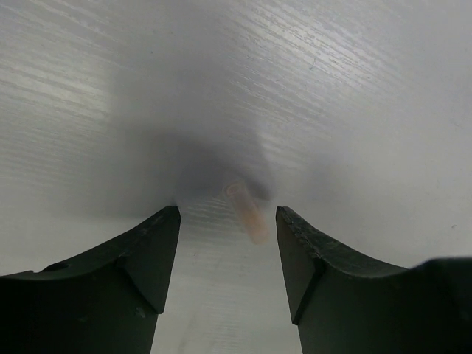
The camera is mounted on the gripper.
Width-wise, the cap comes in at 1.3 cm.
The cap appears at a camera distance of 16.1 cm.
